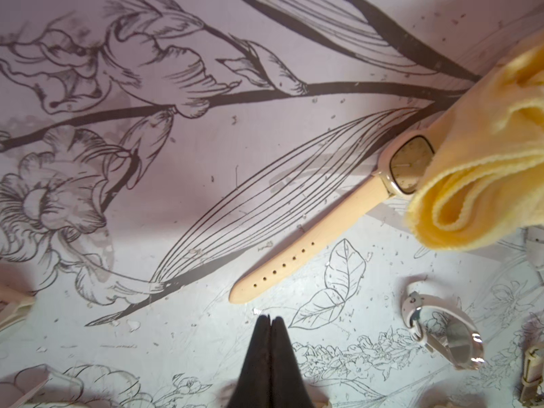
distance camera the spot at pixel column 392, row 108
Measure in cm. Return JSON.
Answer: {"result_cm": 13.1}
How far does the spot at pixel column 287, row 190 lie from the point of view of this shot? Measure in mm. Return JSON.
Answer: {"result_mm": 131}
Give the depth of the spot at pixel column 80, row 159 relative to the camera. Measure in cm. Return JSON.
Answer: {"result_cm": 10.8}
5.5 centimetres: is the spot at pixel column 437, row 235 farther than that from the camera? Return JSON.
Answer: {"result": true}
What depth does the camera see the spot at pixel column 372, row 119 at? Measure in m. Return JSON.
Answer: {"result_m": 0.131}
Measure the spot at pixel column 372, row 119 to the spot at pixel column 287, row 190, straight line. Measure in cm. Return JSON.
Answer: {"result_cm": 6.2}
